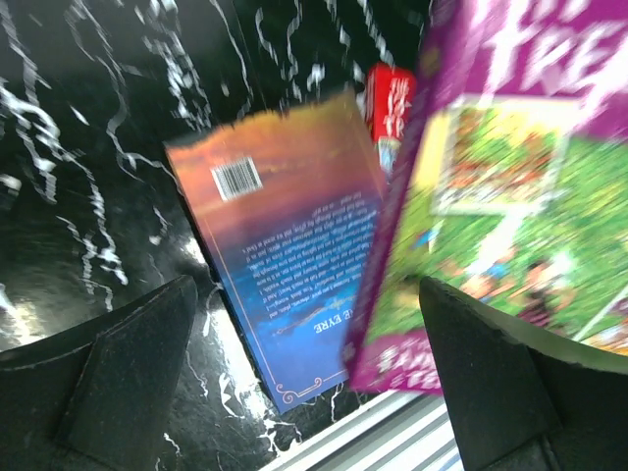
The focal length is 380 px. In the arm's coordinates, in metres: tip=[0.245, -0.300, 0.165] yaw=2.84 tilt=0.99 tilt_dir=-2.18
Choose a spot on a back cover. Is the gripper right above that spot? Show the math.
Back cover: pixel (282, 190)
Where the gripper would land: (233, 275)
Error right in the picture ≈ 0.033 m
Error up in the picture ≈ 0.062 m
Picture right, in the arm's axes = (cos(yaw), sin(yaw)) = (cos(2.84), sin(2.84)) = (-0.955, 0.297)
Picture up, in the arm's axes = (-sin(yaw), cos(yaw)) = (-0.297, -0.955)
Move = error right × picture right + error up × picture up = 0.033 × (-0.955, 0.297) + 0.062 × (-0.297, -0.955) = (-0.050, -0.049) m
Target = tip + move = (0.245, -0.300) + (-0.050, -0.049) = (0.195, -0.349) m
Distance to move = √((-0.050)² + (-0.049)²) = 0.070 m
Lined up (within 0.02 m)? 0.070 ≥ 0.02, so no
